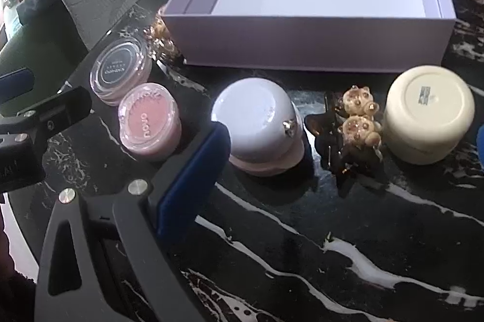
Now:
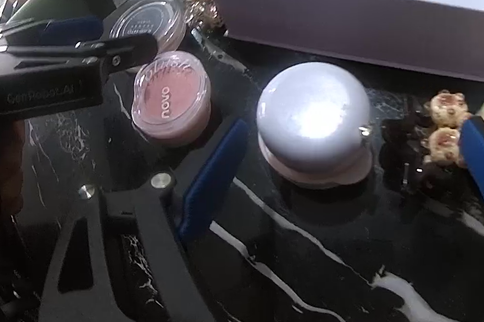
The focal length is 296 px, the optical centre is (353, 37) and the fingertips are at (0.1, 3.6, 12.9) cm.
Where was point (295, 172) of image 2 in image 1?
[246, 163]
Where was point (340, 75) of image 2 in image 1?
[270, 86]
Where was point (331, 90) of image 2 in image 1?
[262, 98]
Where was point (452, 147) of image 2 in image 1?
[359, 130]
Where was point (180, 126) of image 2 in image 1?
[159, 143]
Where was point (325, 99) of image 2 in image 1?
[257, 105]
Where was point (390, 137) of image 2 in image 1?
[317, 128]
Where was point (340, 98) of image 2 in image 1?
[268, 103]
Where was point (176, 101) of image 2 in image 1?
[153, 123]
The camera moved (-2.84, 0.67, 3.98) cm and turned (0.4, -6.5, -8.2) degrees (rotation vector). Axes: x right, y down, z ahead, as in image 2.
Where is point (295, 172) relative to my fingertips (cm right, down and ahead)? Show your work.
Match in image 1: (246, 163)
Lens distortion: too large to triangulate
Depth ≈ 12.0 cm
Right of the camera ≈ -2.6 cm
Down from the camera ≈ 6.0 cm
Offset = (right, down, depth) - fingertips = (-2.6, 6.0, 12.0) - (0.1, 3.6, 12.9) = (-2.7, 2.4, -0.9) cm
Between the fingers? no
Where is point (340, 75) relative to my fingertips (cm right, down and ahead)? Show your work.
Match in image 1: (270, 86)
Lens distortion: too large to triangulate
Depth ≈ 12.7 cm
Right of the camera = (x - centre x) × depth / focal length = (340 - 353) × 12.7 / 296 = -0.6 cm
Down from the camera = (y - centre y) × depth / focal length = (75 - 37) × 12.7 / 296 = 1.6 cm
Offset = (right, down, depth) - fingertips = (-0.6, 1.6, 12.7) - (0.1, 3.6, 12.9) = (-0.7, -2.0, -0.2) cm
Between the fingers? no
